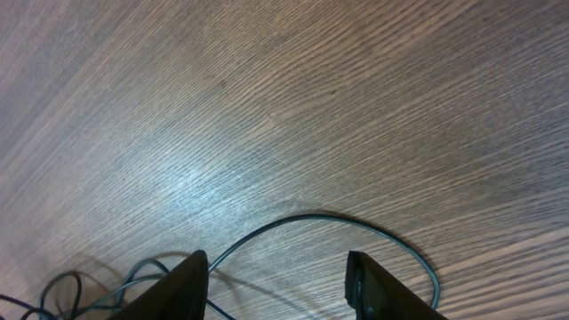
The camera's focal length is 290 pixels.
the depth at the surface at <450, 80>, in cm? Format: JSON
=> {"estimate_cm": 15.4}
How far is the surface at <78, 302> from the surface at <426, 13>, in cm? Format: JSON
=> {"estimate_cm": 39.4}
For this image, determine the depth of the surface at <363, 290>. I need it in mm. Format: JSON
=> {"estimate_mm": 81}
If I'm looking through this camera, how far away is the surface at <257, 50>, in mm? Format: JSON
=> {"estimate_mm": 195}
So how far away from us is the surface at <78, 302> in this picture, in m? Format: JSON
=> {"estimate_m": 0.296}
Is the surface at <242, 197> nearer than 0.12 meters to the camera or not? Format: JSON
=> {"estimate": false}
